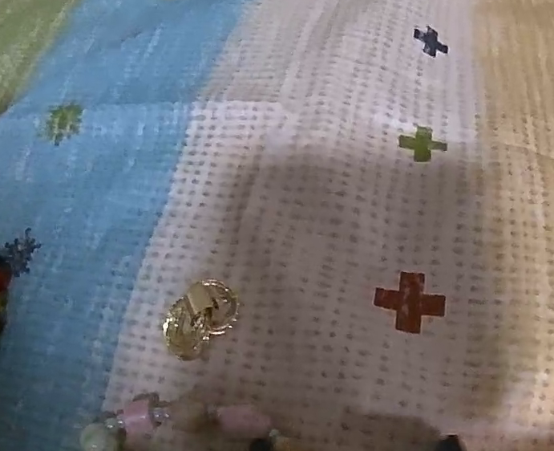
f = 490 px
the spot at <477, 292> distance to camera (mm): 130
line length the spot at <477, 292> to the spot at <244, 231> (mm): 71
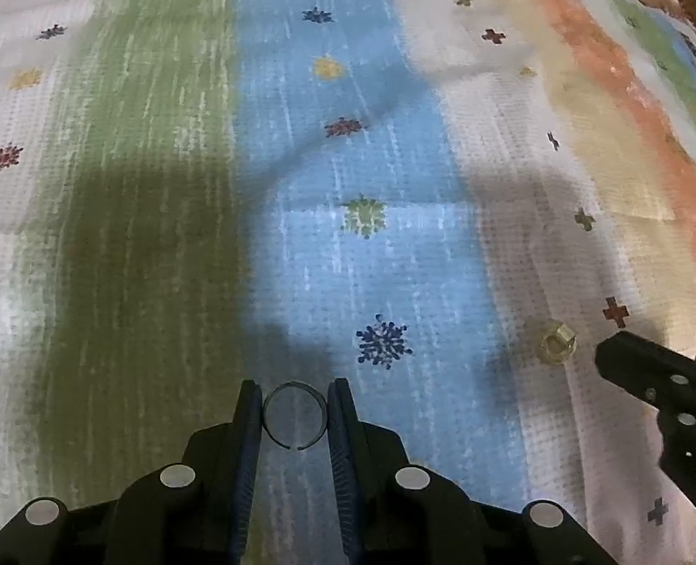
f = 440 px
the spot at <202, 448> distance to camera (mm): 80
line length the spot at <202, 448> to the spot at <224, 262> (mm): 113
